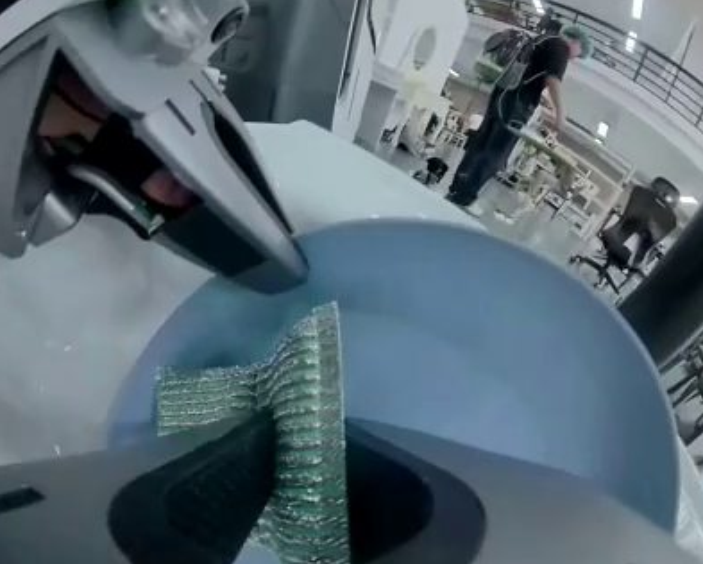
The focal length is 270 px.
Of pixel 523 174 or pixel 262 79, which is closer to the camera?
pixel 262 79

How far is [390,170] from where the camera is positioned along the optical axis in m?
0.232

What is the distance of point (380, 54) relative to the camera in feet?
7.072

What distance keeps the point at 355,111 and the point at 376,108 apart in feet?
4.605

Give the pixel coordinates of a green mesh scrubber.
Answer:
(304, 430)

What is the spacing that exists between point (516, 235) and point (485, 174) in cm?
66.2

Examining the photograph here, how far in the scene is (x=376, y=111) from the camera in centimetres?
227.6

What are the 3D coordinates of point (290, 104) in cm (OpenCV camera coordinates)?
(-19.8, -63.9, 84.5)

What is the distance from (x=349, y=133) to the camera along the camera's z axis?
117.9 centimetres

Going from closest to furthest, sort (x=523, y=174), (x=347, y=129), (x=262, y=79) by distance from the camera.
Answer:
(x=262, y=79)
(x=347, y=129)
(x=523, y=174)

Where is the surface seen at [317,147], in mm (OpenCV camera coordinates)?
(-30, -132, 246)

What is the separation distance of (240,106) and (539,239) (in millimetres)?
2719

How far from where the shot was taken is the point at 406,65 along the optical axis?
8.378ft

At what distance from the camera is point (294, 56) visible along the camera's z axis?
73.2 centimetres

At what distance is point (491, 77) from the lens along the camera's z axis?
55.76 inches

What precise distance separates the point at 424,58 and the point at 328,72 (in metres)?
2.806

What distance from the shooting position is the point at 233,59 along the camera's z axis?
746mm
